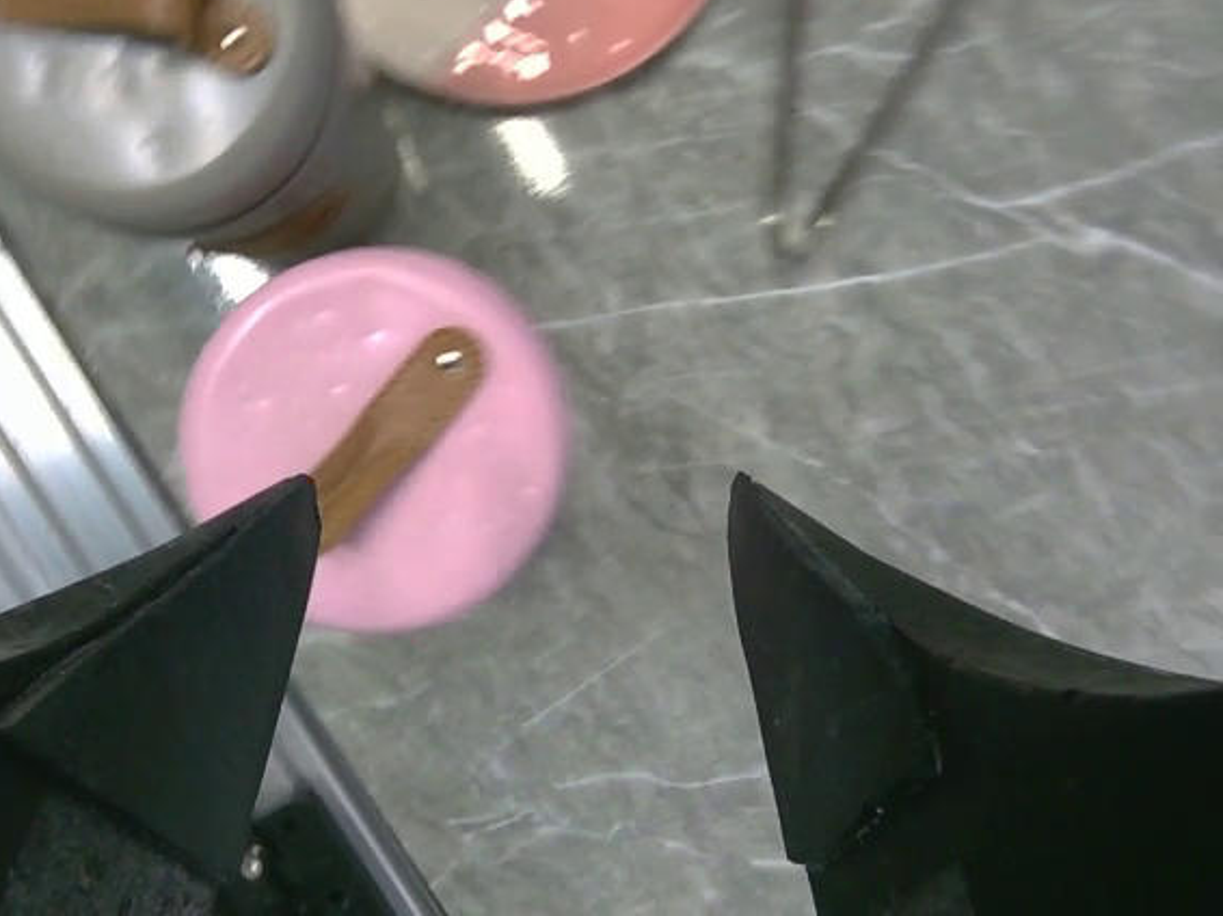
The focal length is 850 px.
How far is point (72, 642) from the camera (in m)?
0.079
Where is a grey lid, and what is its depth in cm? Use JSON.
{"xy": [150, 139], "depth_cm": 22.1}
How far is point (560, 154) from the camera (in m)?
0.388
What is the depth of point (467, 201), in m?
0.387
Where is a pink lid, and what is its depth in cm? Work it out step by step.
Position in the image: (312, 344)
Opposite edges: (242, 303), (520, 565)
Apparent span = sqrt((520 - 242)**2 + (565 - 303)**2) = 382 px
Real span ~ 10.4 cm
Distance from the camera = focal length * real span / apparent span = 850 * 10.4 / 382 = 23.1 cm
